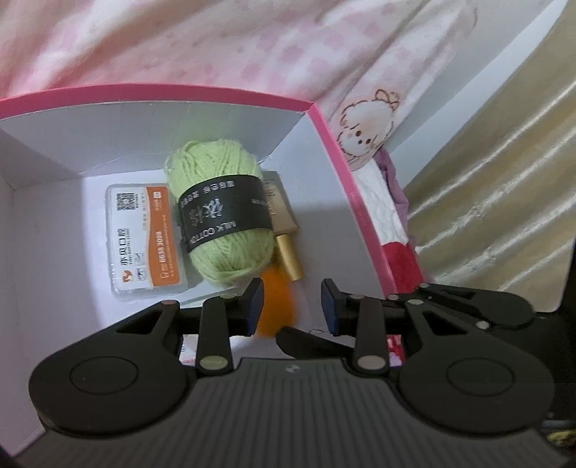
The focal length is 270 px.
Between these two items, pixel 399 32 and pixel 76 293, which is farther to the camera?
pixel 399 32

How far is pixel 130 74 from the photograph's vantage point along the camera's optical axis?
0.153 meters

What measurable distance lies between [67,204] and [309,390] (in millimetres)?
238

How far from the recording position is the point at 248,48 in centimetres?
18.4

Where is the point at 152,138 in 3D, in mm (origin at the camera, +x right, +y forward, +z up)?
(-109, 186, 68)

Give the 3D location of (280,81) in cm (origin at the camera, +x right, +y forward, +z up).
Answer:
(-0.8, 21.3, 12.5)

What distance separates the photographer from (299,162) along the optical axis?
0.251 metres

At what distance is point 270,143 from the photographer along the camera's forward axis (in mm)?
263

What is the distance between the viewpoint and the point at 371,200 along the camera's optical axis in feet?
1.244

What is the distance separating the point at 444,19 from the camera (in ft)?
0.660

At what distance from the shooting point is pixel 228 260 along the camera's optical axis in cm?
18.5

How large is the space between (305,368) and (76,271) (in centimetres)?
20.2

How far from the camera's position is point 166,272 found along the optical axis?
0.179 metres

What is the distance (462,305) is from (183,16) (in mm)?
267

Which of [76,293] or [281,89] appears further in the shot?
[281,89]

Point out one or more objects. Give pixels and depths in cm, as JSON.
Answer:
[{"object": "gold cap", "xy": [288, 248], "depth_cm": 25.2}, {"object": "pink box", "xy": [334, 144], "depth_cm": 21.5}, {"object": "green yarn ball", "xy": [223, 212], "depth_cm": 17.9}]

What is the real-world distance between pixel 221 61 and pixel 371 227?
178 mm

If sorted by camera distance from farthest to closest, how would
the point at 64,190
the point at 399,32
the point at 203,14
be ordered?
the point at 399,32 > the point at 64,190 > the point at 203,14
